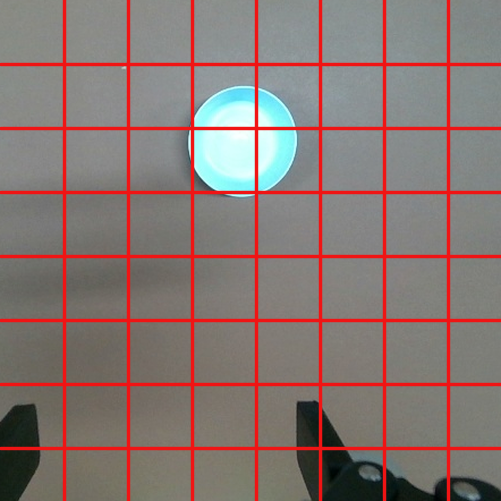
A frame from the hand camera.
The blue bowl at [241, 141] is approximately 5.0 inches in width.
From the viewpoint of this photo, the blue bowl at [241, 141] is 20.6 inches away.
